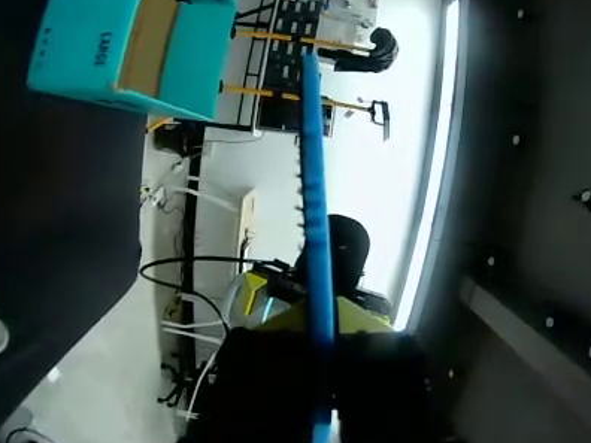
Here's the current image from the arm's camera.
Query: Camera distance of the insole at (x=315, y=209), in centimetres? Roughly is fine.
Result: 9 cm
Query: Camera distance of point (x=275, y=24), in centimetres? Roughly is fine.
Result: 242 cm
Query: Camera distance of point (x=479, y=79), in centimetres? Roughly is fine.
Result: 272 cm
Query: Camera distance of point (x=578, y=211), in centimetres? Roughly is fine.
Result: 190 cm
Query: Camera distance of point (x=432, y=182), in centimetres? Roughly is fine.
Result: 295 cm
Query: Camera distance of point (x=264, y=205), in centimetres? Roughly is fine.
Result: 322 cm
